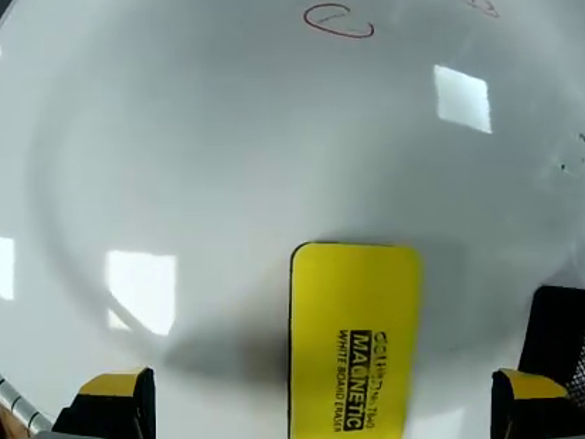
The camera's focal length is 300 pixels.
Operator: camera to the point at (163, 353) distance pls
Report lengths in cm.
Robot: Around 12.3 cm.
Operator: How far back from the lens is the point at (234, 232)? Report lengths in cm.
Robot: Around 13.0 cm.
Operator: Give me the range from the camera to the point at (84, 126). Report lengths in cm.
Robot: Around 13.1 cm.
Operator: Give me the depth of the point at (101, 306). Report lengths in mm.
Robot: Around 123 mm.
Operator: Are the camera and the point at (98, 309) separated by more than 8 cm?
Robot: Yes.
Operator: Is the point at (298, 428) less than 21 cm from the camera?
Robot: Yes.
